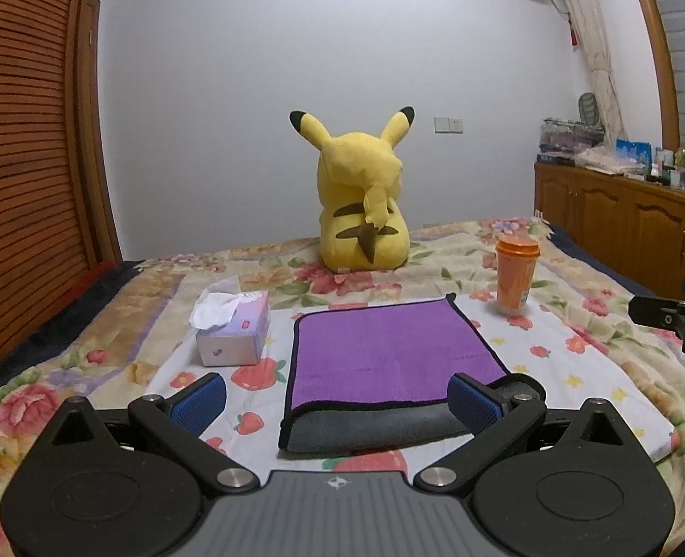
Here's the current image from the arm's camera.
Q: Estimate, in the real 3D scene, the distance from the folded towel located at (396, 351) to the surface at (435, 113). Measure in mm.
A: Somewhere around 1656mm.
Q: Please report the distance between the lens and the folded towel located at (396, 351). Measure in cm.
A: Approximately 49.8cm.
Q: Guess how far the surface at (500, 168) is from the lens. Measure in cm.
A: Its depth is about 184.5cm.
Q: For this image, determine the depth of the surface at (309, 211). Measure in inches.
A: Its depth is about 72.8in.
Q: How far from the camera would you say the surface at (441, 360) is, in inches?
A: It's roughly 18.3in from the lens.
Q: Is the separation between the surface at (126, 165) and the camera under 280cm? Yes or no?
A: Yes.
